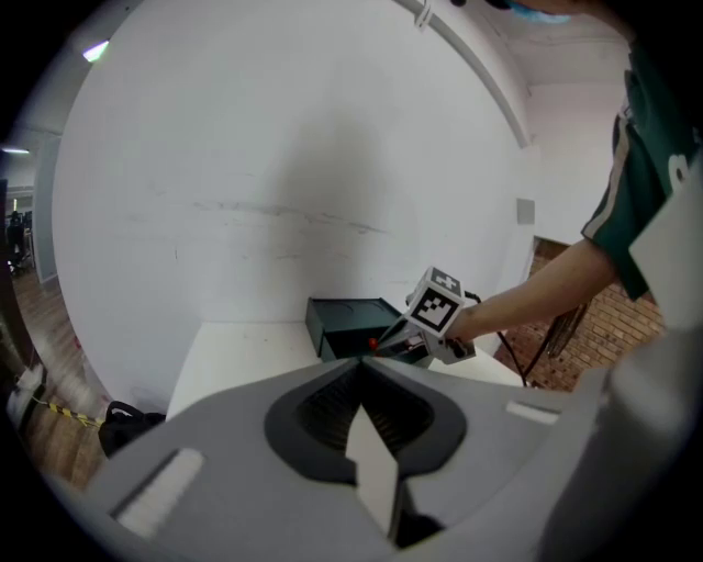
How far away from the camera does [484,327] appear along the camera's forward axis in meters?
0.215

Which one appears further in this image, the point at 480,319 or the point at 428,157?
the point at 428,157

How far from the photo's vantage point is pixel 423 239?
544mm

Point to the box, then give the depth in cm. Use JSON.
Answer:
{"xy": [347, 326], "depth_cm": 36.1}

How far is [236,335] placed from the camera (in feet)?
1.074

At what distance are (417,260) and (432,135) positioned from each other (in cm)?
44.3

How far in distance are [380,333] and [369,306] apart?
0.094 metres

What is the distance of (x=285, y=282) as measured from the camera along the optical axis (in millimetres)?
392

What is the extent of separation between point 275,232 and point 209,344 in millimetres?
285

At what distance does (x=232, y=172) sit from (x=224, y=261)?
19.1 cm

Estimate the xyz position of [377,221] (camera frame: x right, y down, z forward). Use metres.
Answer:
(0.069, -0.166, 0.444)

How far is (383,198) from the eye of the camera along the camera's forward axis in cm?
42.8

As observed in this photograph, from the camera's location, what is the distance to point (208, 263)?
297mm

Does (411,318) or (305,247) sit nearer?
(411,318)

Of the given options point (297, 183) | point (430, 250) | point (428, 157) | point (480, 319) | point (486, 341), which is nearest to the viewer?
point (480, 319)

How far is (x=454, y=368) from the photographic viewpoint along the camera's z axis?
37.9cm

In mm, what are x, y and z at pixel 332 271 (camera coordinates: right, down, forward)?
(-54, -24, 438)

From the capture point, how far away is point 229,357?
0.266 meters
